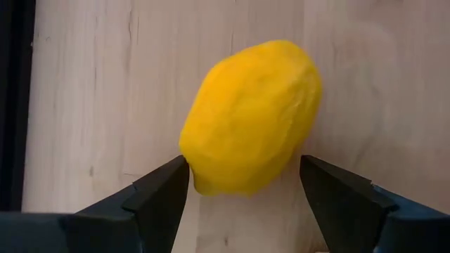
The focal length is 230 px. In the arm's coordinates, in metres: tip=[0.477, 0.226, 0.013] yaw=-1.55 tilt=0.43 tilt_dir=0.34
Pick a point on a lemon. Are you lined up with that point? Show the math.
Lemon: pixel (249, 119)
Spot straight below the gripper: (247, 168)
Offset right in the image ≈ 0.002 m
Offset up in the image ≈ 0.021 m
Image right, in the arm's axes = (cos(yaw), sin(yaw)) = (cos(-1.55), sin(-1.55)) = (0.021, -1.000)
Image up, in the arm's axes = (-sin(yaw), cos(yaw)) = (1.000, 0.021)
Move = offset right × image right + offset up × image up = 0.002 × (0.021, -1.000) + 0.021 × (1.000, 0.021) = (0.021, -0.002) m
Target = tip + move = (0.477, 0.226) + (0.021, -0.002) = (0.498, 0.224) m
Distance to move = √(0.021² + (-0.002)²) = 0.021 m
Lined up (within 0.02 m)? 0.021 ≥ 0.02, so no
